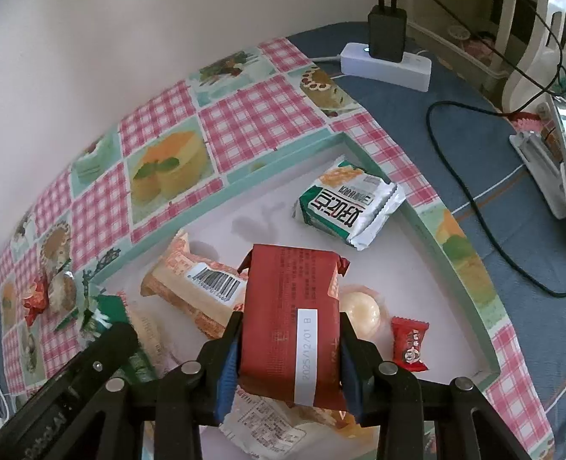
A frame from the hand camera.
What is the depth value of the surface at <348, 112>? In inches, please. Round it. It's roughly 10 in from the lens.
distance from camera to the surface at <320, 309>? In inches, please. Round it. Depth: 4 in.
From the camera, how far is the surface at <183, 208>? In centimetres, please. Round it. Roughly 25 cm.
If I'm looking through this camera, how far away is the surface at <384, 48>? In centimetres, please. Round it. About 23 cm from the camera.
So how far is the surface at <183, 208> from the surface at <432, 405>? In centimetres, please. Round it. I'd say 25 cm.
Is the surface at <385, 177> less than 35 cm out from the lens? yes
